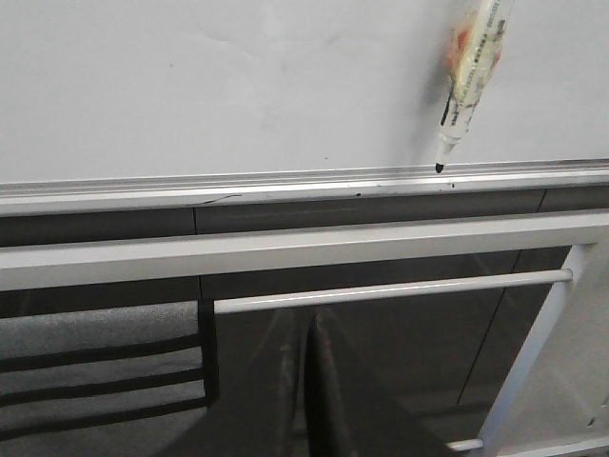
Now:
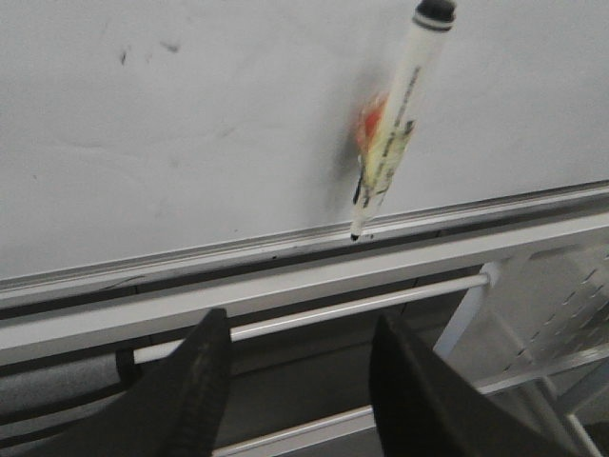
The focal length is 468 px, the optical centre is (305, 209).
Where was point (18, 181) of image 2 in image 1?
[158, 68]
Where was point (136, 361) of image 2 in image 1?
[215, 311]
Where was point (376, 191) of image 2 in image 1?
[465, 105]
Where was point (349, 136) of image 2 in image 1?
[440, 57]
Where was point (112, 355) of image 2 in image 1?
[195, 302]
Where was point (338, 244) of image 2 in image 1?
[420, 188]
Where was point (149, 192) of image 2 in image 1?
[259, 98]
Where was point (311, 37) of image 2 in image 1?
out of view
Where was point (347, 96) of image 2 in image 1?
[440, 15]
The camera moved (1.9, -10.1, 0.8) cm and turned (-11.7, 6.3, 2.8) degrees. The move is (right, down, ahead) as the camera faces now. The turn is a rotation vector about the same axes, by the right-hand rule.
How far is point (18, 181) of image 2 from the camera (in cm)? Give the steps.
Match in image 1: (158, 68)
Lens distortion: small
With the camera's turn undone = (158, 68) rotated by (11.7, -6.3, -2.8) degrees = (72, -44)
Shift in y = -44 - 181 = -225 px
Pixels from centre = -44 - 209 = -253 px
Depth = (focal length * move down - pixels from centre * move ahead) / shift = (468 * (-10.1) - (-253) * 0.8) / (-225) = (-4726.8 - (-202.4)) / (-225) = -4524.4 / (-225) = 20.1 cm
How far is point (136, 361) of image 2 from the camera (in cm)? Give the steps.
Match in image 1: (215, 311)
Lens distortion: small
With the camera's turn undone = (215, 311) rotated by (11.7, -6.3, -2.8) degrees = (166, 221)
Shift in y = 221 - 361 = -140 px
Pixels from centre = 221 - 209 = 12 px
Depth = (focal length * move down - pixels from centre * move ahead) / shift = (468 * (-10.1) - 12 * 0.8) / (-140) = (-4726.8 - 9.6) / (-140) = -4736.4 / (-140) = 33.8 cm
